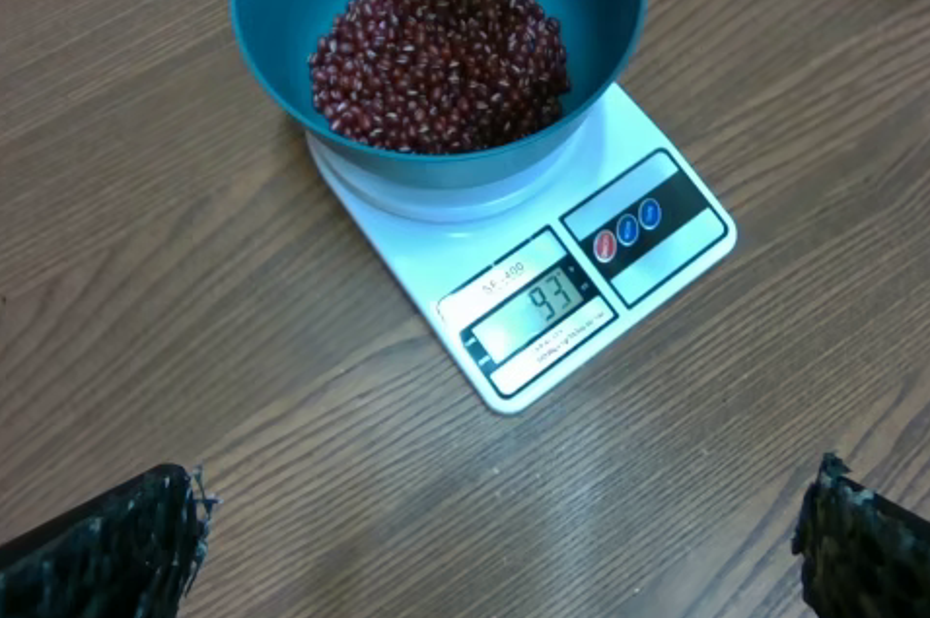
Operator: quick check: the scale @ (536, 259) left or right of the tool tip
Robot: right
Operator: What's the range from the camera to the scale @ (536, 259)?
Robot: 11.9 inches
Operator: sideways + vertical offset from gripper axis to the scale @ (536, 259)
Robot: 0.5 inches to the right and 2.1 inches down
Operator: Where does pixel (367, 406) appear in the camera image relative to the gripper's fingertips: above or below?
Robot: above
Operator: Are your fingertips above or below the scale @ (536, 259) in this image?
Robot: below
